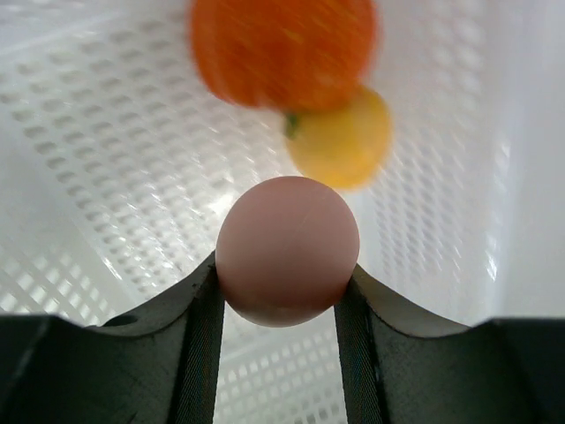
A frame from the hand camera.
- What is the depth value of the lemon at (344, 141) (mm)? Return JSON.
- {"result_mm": 182}
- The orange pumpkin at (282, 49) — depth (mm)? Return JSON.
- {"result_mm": 143}
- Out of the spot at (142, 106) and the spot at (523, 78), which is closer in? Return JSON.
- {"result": "spot at (142, 106)"}
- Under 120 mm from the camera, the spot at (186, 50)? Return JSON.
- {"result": false}
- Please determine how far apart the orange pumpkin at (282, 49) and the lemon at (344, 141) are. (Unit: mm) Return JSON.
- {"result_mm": 59}
